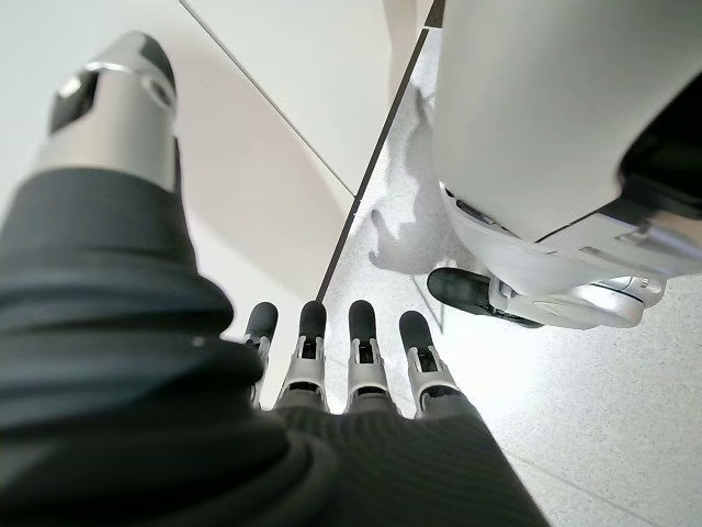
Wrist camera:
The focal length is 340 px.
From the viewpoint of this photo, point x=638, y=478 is 530 millimetres away.
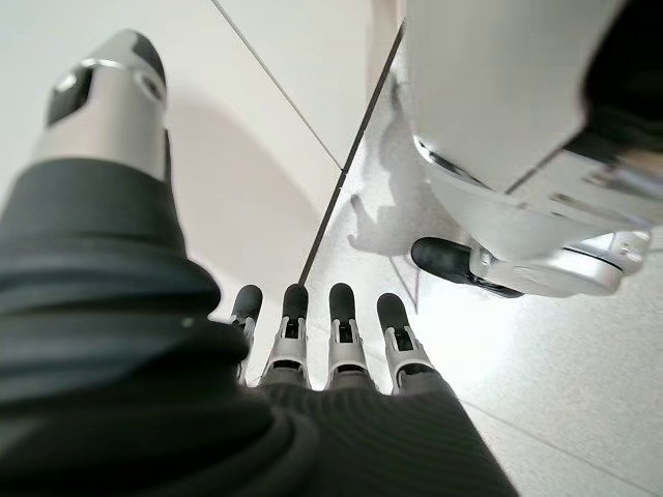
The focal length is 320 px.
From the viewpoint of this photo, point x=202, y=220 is 326 millimetres away.
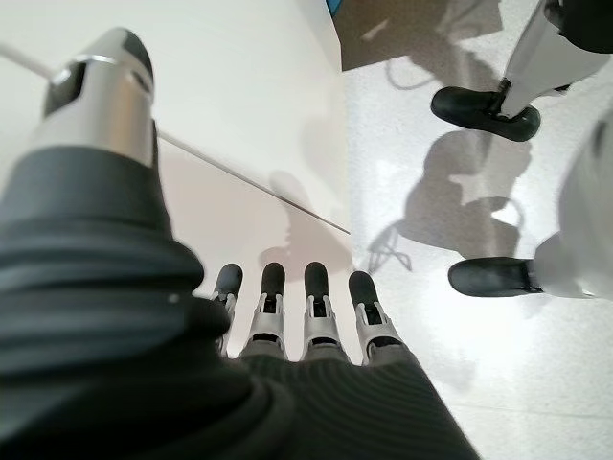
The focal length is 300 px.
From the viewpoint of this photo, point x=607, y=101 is 563 millimetres away.
